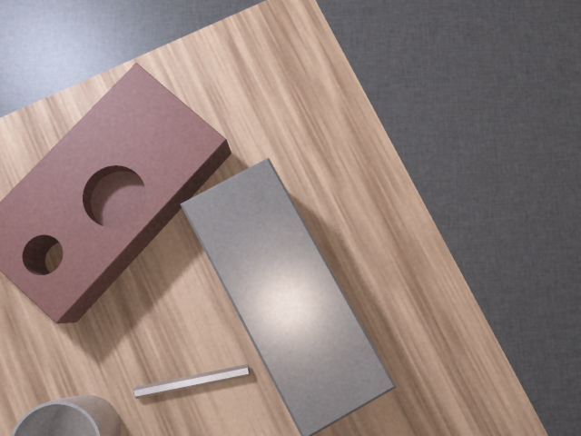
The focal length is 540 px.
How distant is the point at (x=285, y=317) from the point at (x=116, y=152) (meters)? 0.137
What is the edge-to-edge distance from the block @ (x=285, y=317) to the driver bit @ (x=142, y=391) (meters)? 0.012
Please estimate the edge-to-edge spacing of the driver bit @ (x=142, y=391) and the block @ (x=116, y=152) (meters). 0.053
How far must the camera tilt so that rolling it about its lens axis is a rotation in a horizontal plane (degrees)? 10
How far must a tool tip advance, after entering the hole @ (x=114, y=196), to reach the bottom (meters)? 0.013
